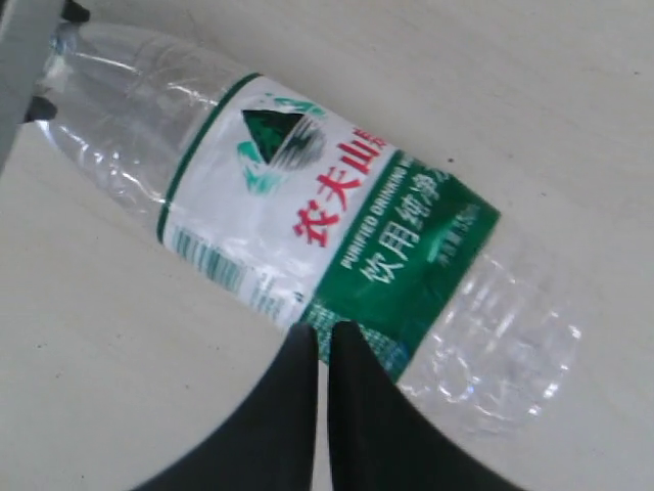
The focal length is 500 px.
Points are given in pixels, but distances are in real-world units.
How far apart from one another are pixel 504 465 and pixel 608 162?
0.393 feet

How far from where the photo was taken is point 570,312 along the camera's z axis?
185mm

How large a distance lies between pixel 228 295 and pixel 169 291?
0.087 feet

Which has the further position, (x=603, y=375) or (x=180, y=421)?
(x=180, y=421)

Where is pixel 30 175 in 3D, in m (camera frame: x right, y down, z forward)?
(-0.129, -0.021, 0.223)

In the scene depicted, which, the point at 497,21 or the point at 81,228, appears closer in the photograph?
the point at 497,21

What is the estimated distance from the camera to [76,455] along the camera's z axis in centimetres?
23.6

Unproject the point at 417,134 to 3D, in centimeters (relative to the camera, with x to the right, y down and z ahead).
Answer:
(3.5, -3.3, 18.9)

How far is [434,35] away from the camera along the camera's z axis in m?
0.18

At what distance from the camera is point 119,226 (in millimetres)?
217

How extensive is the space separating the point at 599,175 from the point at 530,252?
0.115ft

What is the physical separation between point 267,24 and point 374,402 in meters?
0.16

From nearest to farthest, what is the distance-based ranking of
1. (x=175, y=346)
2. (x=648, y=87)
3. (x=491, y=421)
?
1. (x=648, y=87)
2. (x=491, y=421)
3. (x=175, y=346)

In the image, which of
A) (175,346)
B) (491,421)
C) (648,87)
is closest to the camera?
(648,87)

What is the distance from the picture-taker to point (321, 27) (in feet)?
0.63

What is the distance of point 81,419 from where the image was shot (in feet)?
0.77

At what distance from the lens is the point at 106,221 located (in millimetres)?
218

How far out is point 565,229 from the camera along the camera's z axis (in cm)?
18.3

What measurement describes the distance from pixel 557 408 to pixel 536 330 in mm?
30

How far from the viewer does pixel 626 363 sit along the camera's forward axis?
0.18 metres

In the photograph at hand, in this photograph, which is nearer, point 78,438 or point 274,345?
point 274,345

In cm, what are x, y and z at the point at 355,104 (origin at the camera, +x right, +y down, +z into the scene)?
(1.2, -4.5, 19.3)

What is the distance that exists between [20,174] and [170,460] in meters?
0.14
